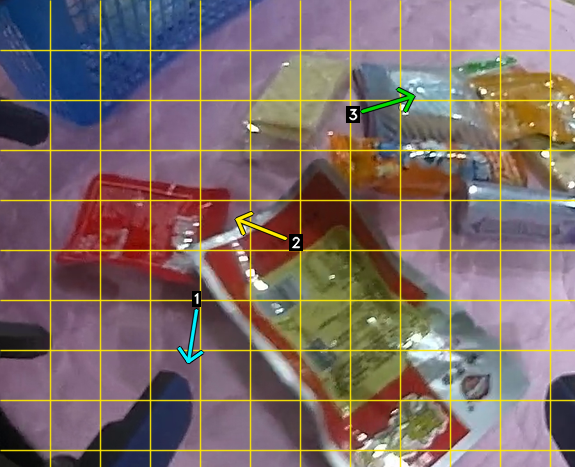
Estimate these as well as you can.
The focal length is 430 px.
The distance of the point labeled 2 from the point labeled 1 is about 7.3 cm.
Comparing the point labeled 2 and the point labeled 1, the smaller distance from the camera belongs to the point labeled 1.
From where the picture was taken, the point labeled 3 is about 21.0 cm away.
